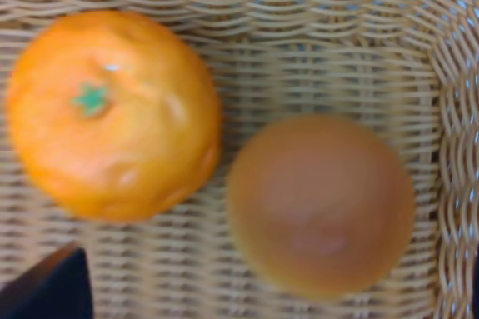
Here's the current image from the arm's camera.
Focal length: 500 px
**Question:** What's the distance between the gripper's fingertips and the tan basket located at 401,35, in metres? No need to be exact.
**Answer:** My estimate: 0.13 metres.

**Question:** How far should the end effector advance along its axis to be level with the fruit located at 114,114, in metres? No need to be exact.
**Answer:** About 0.05 metres along the axis.

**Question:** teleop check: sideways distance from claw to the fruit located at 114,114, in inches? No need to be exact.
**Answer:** Estimate: 2 inches left.

